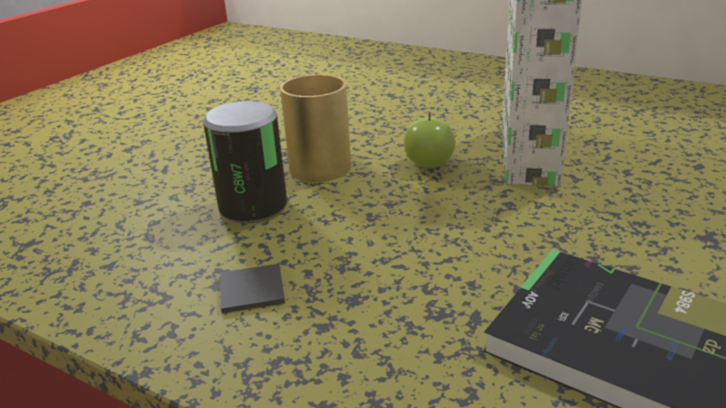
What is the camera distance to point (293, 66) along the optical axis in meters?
1.151

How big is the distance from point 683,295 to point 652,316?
42 mm

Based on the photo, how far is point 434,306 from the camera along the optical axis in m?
0.566

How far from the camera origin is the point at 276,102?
1.001 meters

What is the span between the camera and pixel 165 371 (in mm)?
514

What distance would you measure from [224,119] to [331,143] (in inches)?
5.44

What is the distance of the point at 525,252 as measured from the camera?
62.9 centimetres

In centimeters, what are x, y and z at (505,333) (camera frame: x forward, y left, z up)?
(50.1, -10.8, -9.8)

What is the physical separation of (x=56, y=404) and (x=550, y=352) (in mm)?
1108

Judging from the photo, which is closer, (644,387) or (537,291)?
(644,387)

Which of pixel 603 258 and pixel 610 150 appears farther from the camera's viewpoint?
pixel 610 150

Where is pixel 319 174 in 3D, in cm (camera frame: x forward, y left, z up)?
(76.8, 4.9, 3.4)

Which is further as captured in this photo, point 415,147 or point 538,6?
point 415,147

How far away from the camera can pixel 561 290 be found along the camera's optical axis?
54.3 cm

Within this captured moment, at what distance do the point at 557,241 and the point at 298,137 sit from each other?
303 millimetres

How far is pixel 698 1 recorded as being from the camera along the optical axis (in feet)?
3.117

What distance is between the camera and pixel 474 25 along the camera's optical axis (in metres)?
1.148
